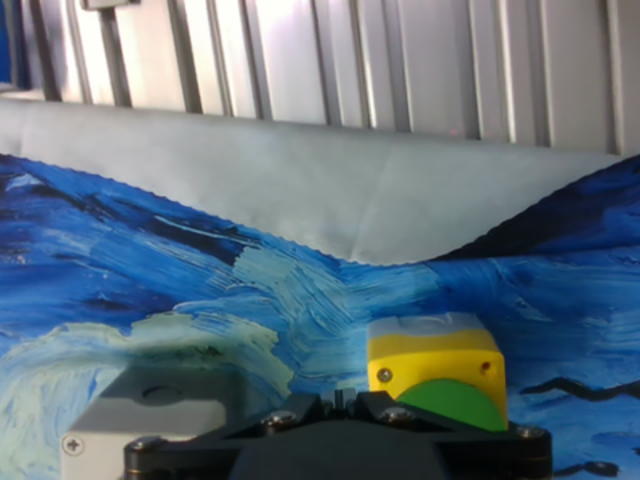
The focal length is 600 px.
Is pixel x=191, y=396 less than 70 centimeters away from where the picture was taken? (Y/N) Y
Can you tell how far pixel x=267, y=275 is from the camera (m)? Approximately 0.369 meters.
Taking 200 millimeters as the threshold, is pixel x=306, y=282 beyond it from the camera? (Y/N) Y
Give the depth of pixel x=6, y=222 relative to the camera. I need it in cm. About 37.0 centimeters.
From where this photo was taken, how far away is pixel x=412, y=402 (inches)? Looks like 11.3 inches.
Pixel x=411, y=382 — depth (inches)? Roughly 12.0 inches.
